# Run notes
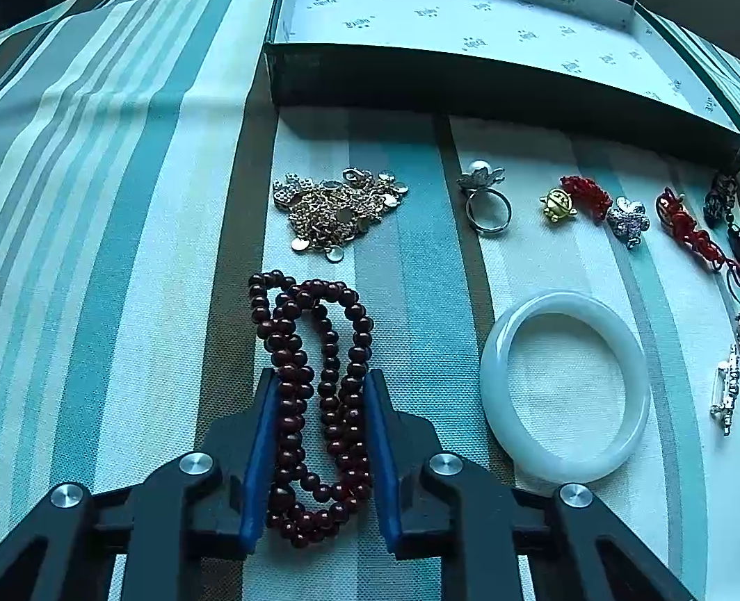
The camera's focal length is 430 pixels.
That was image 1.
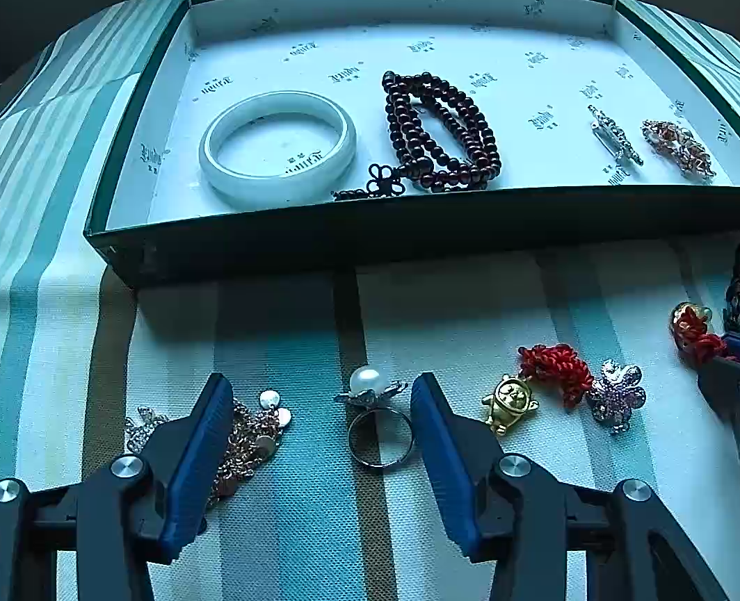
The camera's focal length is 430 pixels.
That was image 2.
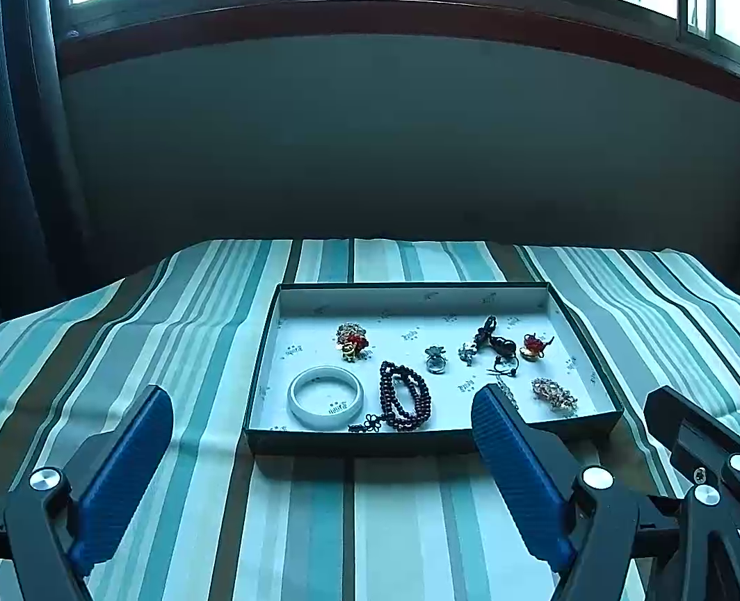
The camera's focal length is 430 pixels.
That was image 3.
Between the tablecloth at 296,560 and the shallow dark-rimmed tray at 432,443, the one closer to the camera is the tablecloth.
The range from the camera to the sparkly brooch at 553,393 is 0.38 m.
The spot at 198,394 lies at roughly 0.38 m from the camera.
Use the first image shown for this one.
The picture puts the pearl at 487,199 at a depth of 0.17 m.
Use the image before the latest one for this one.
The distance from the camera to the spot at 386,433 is 0.12 m.
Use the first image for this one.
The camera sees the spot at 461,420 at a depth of 0.13 m.
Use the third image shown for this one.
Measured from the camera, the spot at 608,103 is 0.78 m away.
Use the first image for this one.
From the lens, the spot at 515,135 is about 0.20 m away.
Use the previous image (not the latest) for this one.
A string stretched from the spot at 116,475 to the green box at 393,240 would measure 0.11 m.
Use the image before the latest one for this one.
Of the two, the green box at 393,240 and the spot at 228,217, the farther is the green box at 393,240.
